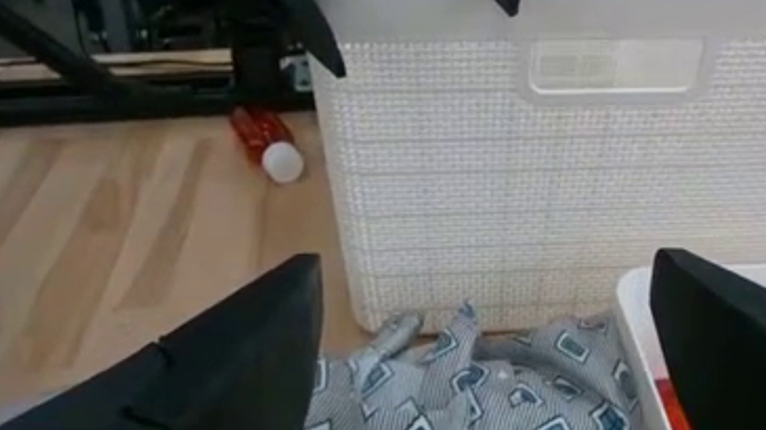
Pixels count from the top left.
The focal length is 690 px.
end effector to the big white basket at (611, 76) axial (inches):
8.7
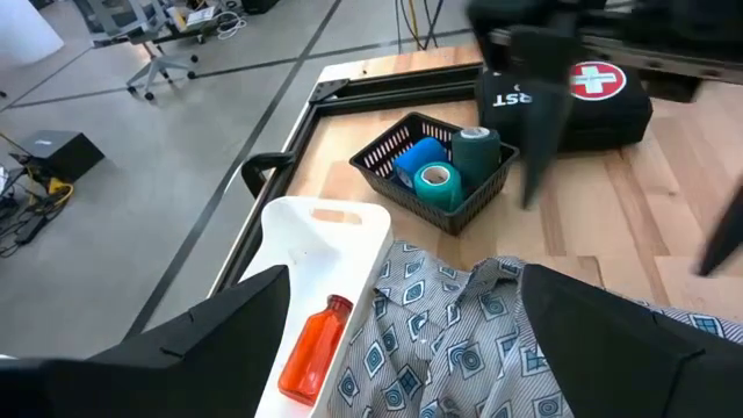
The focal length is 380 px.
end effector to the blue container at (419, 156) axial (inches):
12.7
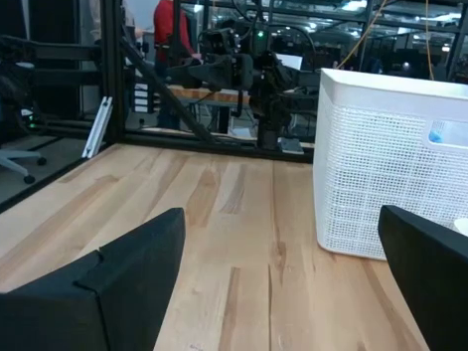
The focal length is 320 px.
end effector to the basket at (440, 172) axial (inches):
10.9
